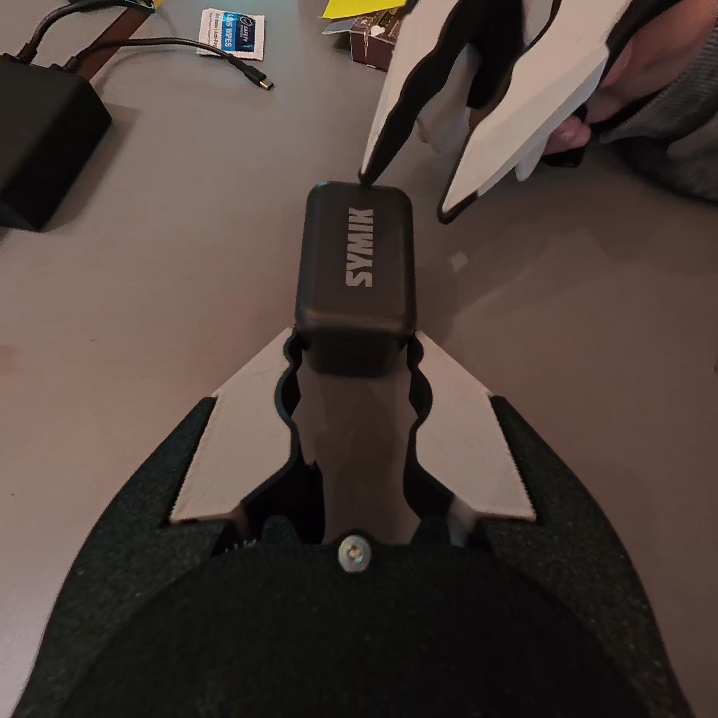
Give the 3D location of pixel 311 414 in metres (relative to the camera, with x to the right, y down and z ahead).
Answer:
(-0.025, 0.029, 0.157)

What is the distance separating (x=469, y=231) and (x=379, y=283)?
128 millimetres

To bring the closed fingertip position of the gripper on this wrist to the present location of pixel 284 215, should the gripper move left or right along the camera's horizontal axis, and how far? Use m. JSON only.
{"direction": "left", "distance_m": 0.049}

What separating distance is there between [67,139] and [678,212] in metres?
0.421

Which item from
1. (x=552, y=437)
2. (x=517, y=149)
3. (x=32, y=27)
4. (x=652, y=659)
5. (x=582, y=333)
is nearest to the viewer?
(x=652, y=659)

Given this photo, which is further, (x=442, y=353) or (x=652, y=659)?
(x=442, y=353)

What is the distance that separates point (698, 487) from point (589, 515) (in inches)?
6.74

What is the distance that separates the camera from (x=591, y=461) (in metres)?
0.161

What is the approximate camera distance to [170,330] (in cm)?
16.5

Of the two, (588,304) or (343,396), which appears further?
(588,304)

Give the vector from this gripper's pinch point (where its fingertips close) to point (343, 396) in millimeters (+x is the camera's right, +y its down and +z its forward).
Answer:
(-8, 35, 9)

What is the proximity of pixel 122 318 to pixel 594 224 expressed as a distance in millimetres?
315

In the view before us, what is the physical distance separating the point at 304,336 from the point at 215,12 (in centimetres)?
32.9

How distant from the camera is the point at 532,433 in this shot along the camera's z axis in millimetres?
80

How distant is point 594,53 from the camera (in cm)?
9.3

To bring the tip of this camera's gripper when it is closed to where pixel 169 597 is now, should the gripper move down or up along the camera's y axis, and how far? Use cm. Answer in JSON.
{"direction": "down", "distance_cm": 5.1}

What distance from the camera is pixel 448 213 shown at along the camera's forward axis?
0.376 feet

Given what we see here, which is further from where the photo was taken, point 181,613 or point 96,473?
point 96,473

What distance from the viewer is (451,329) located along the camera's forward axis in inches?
7.11

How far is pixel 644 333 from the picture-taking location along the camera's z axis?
191mm

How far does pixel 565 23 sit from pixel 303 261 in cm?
11.5

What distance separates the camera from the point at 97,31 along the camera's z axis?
0.240 meters

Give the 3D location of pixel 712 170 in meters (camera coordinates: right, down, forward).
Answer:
(0.236, -0.126, 0.201)

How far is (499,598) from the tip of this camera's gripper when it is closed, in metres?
0.120

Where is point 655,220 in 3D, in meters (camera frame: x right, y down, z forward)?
(0.221, -0.103, 0.224)

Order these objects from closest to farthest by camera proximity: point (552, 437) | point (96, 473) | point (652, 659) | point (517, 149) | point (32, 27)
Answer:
point (652, 659)
point (517, 149)
point (96, 473)
point (552, 437)
point (32, 27)

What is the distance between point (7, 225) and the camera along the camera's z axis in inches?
6.85
